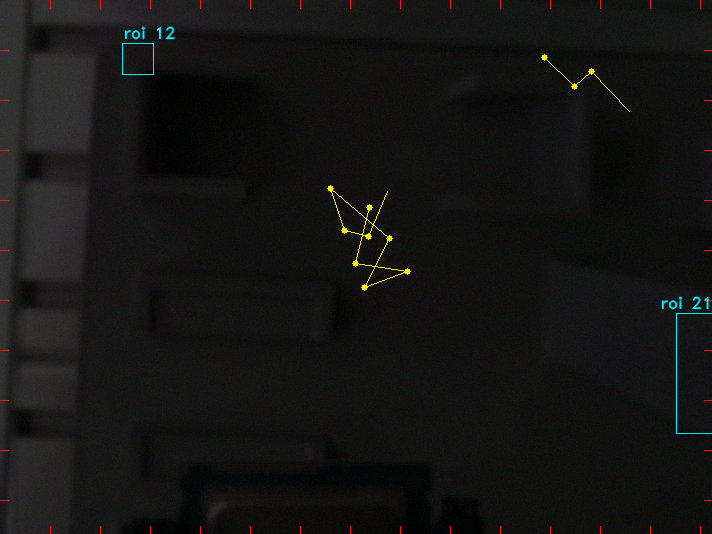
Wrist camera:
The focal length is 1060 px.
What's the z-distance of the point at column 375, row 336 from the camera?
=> The depth is 33.1 centimeters.
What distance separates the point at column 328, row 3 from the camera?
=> The point at column 328, row 3 sits about 32.8 centimeters away.
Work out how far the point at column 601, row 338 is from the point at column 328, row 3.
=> Around 13.0 centimeters, point to point.
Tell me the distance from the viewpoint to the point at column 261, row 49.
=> Close to 32.1 centimeters.
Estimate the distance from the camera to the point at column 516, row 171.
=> Approximately 33.2 centimeters.
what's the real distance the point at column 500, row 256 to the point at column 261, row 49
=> Looks like 9.8 centimeters.
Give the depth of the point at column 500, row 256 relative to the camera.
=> I'd estimate 33.4 centimeters.
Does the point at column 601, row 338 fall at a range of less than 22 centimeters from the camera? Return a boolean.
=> False
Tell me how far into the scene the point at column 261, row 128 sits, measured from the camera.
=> It's about 32.2 centimeters away.
